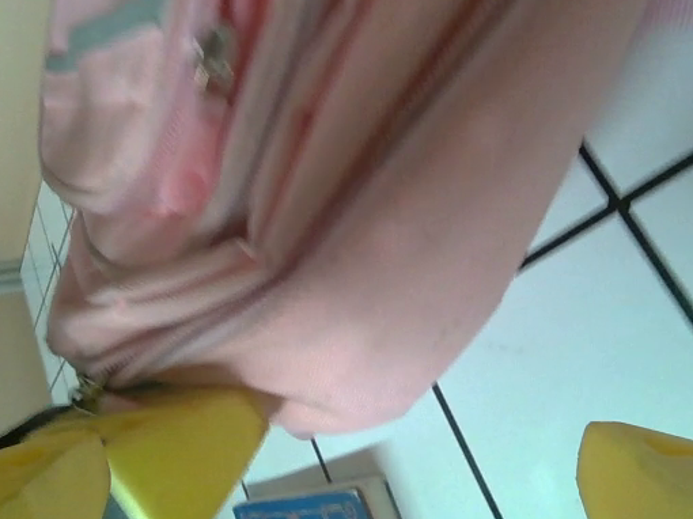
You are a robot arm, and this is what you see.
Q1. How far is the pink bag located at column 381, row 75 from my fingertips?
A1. About 86 millimetres

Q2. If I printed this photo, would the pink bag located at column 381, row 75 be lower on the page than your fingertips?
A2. No

